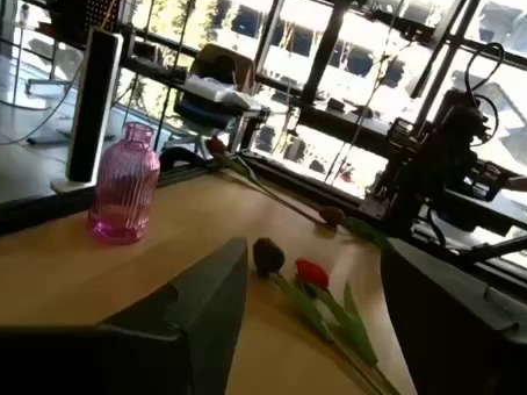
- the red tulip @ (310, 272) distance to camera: 453 mm
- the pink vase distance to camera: 395 mm
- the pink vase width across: 59 mm
